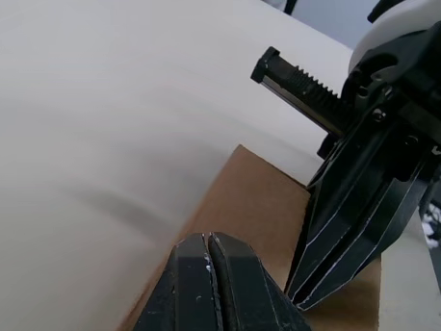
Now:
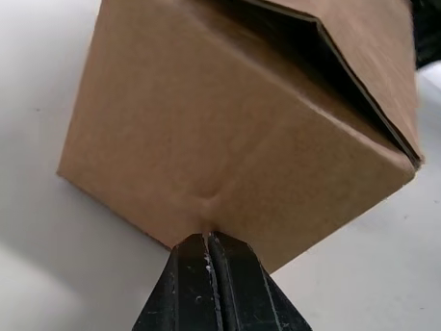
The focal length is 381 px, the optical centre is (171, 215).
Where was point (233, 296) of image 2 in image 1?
on the gripper
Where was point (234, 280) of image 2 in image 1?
on the gripper
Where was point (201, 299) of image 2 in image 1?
on the gripper
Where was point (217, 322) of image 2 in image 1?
on the gripper
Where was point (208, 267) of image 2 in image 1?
on the gripper
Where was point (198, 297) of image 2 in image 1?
on the gripper
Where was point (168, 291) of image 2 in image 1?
on the gripper
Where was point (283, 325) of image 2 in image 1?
on the gripper
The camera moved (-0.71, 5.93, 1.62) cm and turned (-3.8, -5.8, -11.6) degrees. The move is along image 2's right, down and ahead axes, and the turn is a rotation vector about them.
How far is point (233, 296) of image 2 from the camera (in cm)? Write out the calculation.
Same point in image 1: it moves with the camera, so can't triangulate
Depth ≈ 6.6 cm
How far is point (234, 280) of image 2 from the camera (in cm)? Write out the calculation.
Same point in image 1: it moves with the camera, so can't triangulate
Depth ≈ 6.9 cm
